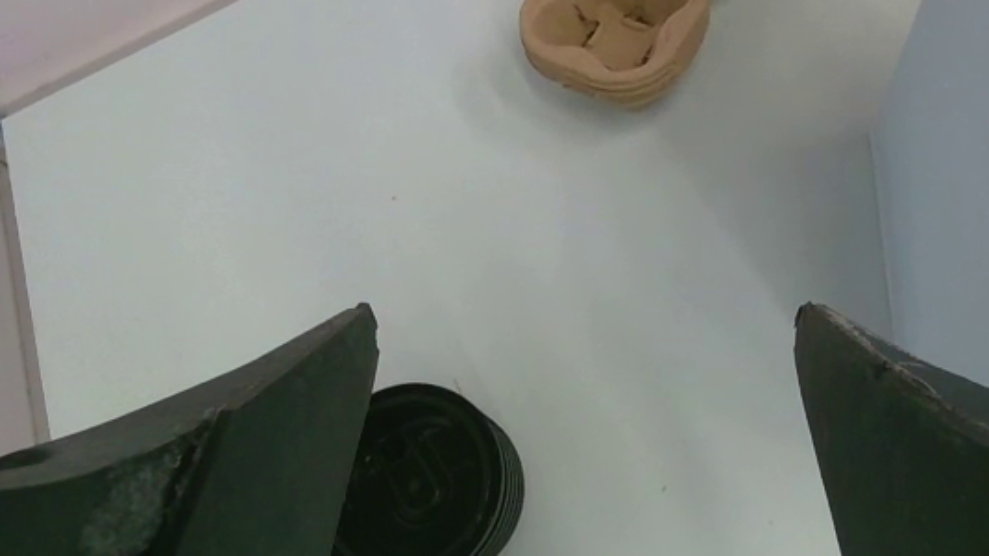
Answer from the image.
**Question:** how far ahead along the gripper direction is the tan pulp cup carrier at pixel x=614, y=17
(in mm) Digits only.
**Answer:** 338

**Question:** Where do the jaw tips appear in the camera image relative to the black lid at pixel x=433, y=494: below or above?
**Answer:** above

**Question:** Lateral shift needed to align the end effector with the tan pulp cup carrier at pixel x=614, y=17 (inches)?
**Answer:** 0.7 right

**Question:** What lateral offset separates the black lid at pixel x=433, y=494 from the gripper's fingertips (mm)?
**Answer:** 71 left

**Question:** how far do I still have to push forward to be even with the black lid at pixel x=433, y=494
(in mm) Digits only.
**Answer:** 40

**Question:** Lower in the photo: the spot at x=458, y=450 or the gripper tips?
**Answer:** the spot at x=458, y=450

